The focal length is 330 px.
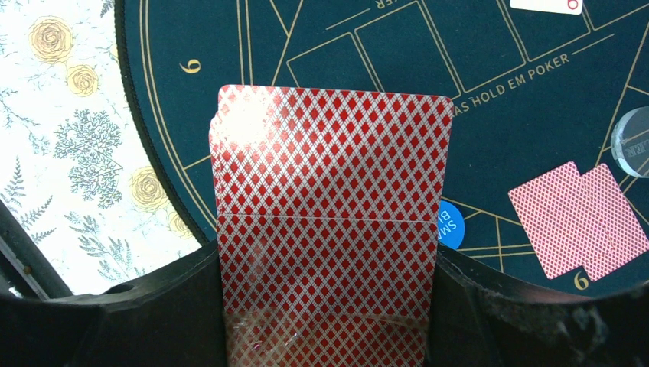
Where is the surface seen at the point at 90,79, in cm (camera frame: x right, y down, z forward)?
(-20.0, -9.1, 27.6)

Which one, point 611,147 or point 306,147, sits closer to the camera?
point 306,147

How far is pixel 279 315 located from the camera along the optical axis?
3.91 inches

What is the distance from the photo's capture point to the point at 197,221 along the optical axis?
0.279 m

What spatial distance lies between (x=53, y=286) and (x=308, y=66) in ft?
0.956

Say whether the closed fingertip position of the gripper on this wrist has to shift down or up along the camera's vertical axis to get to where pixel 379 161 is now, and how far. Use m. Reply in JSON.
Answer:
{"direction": "up", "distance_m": 0.025}

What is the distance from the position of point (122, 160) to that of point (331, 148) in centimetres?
25.9

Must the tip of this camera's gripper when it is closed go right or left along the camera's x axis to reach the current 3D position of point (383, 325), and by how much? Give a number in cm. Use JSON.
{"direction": "right", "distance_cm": 1.8}

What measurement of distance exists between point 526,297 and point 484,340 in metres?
0.012

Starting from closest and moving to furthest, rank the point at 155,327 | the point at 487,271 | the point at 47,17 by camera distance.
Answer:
the point at 155,327, the point at 487,271, the point at 47,17

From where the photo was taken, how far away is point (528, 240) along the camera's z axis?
0.290 m

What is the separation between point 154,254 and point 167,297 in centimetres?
24.7

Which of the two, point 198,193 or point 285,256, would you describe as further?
point 198,193

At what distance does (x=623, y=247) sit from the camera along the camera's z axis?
0.292 metres

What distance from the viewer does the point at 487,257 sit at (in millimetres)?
289

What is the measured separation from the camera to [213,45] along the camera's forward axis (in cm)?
27.4

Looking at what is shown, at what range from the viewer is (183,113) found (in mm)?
275

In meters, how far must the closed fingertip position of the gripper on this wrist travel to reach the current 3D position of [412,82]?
0.185

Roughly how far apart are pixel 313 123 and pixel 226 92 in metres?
0.024

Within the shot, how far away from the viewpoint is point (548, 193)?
28.8 cm

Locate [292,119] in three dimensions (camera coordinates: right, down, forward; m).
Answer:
(-0.009, -0.018, 0.089)

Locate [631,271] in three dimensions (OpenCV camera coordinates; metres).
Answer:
(0.273, 0.076, 0.294)

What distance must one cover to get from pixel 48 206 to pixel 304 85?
0.242 m

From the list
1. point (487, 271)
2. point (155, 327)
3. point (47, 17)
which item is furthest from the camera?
point (47, 17)

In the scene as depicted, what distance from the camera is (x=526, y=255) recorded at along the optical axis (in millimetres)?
291

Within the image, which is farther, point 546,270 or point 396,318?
point 546,270

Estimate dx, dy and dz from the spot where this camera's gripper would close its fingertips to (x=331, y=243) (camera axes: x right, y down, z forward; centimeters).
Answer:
(0.2, -0.2, -5.5)
